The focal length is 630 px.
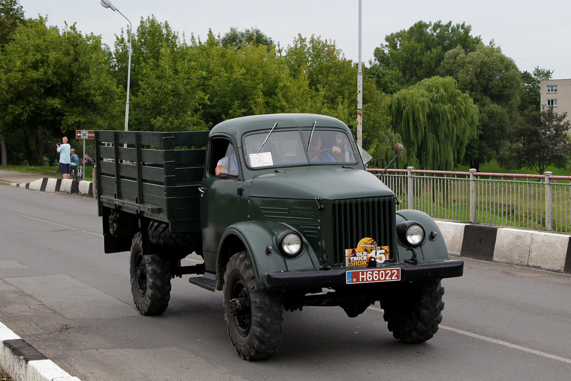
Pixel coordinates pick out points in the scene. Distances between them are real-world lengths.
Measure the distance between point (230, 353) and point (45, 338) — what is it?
6.60 ft

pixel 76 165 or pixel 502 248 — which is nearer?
pixel 502 248

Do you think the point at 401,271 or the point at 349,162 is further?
the point at 349,162

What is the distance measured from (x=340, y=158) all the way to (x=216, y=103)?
37.3 m

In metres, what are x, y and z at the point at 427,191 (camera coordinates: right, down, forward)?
(3.15, 0.02, 13.98)

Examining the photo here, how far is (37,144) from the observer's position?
61.0 metres

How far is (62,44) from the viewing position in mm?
40219

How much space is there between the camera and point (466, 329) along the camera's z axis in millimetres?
6777

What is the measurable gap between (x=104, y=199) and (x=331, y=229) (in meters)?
4.38

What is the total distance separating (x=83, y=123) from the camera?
4041 cm

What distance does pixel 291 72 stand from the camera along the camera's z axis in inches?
2101

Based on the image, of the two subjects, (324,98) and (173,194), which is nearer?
(173,194)

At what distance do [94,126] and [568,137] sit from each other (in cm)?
5726

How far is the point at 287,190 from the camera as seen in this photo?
585 cm

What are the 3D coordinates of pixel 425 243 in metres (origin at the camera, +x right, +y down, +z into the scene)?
(1.34, 0.50, 5.99)

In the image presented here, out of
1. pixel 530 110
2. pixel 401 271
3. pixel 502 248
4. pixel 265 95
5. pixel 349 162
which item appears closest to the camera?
pixel 401 271

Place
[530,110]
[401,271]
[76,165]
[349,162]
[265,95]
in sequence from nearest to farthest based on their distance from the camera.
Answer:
[401,271] → [349,162] → [76,165] → [265,95] → [530,110]

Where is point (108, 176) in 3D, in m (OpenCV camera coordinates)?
(-2.43, -0.19, 8.62)

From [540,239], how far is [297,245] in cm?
668

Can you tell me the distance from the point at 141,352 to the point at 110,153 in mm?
3242

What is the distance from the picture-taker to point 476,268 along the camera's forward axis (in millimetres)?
10867

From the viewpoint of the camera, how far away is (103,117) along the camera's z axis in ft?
139

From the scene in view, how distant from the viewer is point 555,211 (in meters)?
11.3
